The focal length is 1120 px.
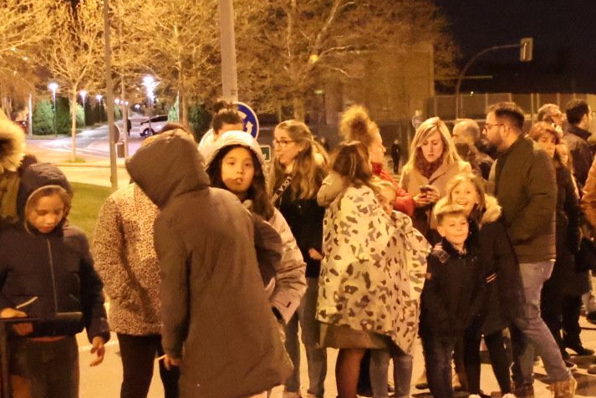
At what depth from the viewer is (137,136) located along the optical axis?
70965 millimetres

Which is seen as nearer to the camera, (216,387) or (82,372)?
(216,387)

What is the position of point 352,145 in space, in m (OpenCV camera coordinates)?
(0.34, -0.33, 6.93)

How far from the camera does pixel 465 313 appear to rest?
724 centimetres

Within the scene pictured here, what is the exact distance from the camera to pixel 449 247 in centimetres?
726

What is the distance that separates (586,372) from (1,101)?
4080 centimetres

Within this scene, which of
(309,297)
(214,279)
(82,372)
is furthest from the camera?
(82,372)

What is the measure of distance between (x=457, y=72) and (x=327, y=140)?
665 cm

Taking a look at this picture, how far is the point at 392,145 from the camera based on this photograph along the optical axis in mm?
44435

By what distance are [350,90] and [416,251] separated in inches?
1552

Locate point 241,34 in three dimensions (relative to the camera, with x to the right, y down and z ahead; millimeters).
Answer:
(-1921, -5576, 38214)

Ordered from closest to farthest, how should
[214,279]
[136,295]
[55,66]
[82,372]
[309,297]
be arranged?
[214,279] → [136,295] → [309,297] → [82,372] → [55,66]

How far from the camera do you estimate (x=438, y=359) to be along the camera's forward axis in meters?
7.26

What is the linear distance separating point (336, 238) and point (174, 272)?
2.29m

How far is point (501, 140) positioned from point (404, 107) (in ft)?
140

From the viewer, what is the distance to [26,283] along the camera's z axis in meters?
5.28

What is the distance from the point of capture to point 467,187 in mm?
7171

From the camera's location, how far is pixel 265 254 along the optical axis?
5.71 metres

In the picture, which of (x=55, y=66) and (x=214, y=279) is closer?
(x=214, y=279)

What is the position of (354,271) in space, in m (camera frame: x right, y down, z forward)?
(0.34, 0.44, 6.82)

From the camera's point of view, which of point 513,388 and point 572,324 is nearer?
point 513,388

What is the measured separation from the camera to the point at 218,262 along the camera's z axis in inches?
189

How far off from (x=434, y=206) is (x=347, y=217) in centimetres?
83
